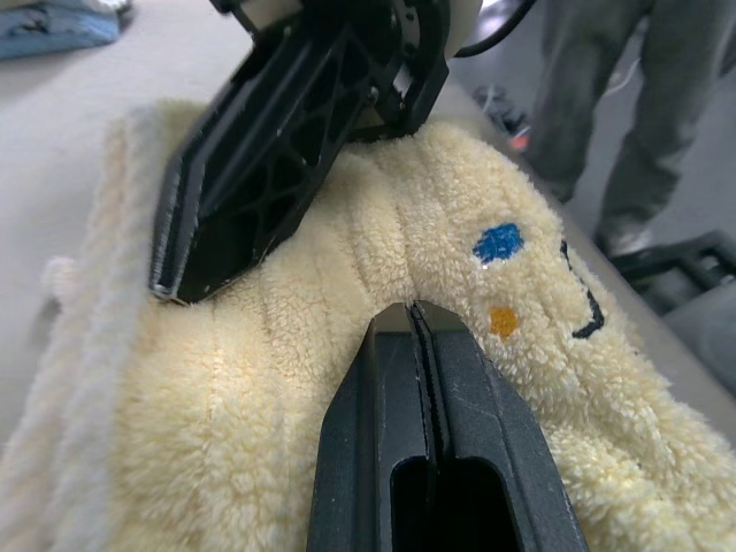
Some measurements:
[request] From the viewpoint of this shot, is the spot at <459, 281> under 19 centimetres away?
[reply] Yes.
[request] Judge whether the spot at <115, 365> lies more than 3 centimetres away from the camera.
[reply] Yes.
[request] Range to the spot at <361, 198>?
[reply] 11.9 centimetres.
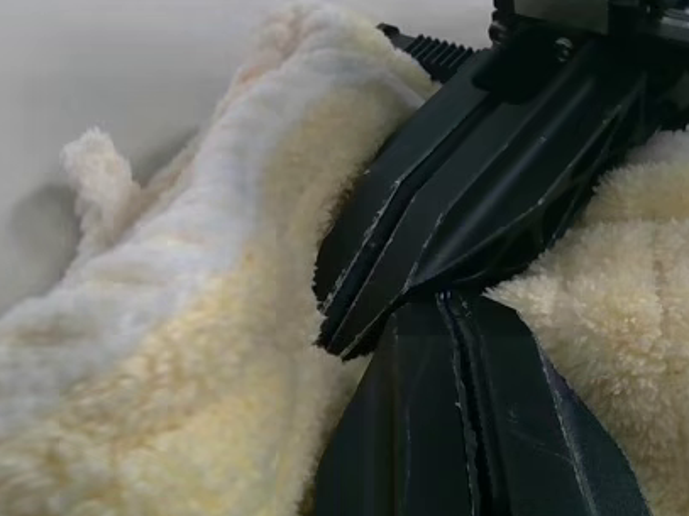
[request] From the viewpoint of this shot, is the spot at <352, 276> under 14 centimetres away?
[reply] Yes.
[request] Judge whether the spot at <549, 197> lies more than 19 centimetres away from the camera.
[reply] No.
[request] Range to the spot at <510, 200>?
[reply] 10.0 centimetres.
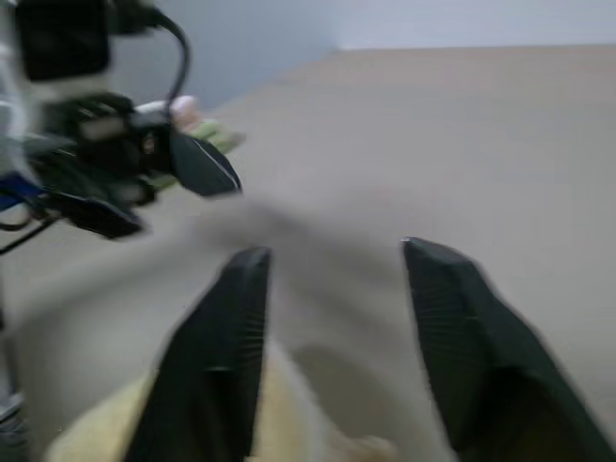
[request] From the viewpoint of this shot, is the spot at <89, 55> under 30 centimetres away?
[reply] Yes.
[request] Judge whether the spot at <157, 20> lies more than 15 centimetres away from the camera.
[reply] Yes.
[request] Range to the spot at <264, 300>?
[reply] 8.8 centimetres.
